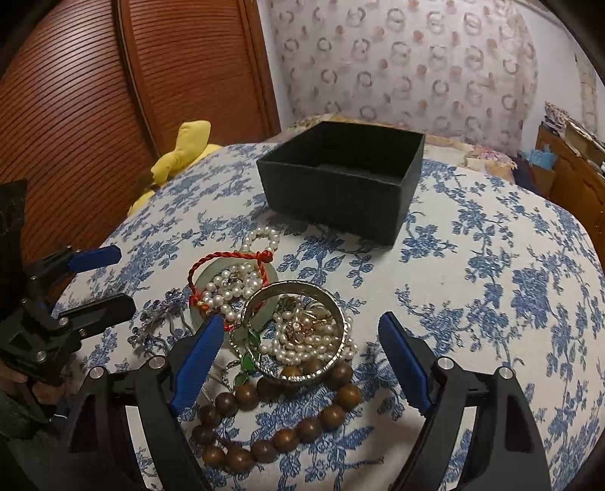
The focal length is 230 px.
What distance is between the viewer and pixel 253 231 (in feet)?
0.70

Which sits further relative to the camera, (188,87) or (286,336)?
(188,87)

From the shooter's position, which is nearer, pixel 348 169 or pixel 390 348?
pixel 390 348

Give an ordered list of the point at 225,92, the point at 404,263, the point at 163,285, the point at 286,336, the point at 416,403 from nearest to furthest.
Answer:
the point at 416,403 < the point at 286,336 < the point at 404,263 < the point at 163,285 < the point at 225,92

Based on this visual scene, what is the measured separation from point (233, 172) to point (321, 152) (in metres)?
0.14

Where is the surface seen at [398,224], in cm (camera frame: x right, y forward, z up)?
(7.3, 16.4, 2.3)

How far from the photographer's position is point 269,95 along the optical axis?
1222mm

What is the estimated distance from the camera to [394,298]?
0.480 feet

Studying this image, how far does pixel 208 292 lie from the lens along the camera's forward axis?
0.17 meters

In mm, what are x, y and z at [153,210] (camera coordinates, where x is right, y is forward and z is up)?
(-222, 296, 67)

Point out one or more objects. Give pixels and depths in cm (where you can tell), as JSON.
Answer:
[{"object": "open black box", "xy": [340, 185], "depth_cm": 16.2}, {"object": "wooden wardrobe", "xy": [94, 94]}, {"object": "brown wooden bead bracelet", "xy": [272, 426]}, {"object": "jade bangle", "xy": [212, 273]}, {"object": "bedspread", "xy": [491, 283], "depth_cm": 13.5}, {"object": "silver bangle", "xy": [298, 332]}]

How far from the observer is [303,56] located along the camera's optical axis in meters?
1.53

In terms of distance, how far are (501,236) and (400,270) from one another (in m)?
0.12

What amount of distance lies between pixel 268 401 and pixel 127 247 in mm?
264

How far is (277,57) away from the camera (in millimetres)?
1613

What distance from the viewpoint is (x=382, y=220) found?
6.42 inches

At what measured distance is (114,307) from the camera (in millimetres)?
102
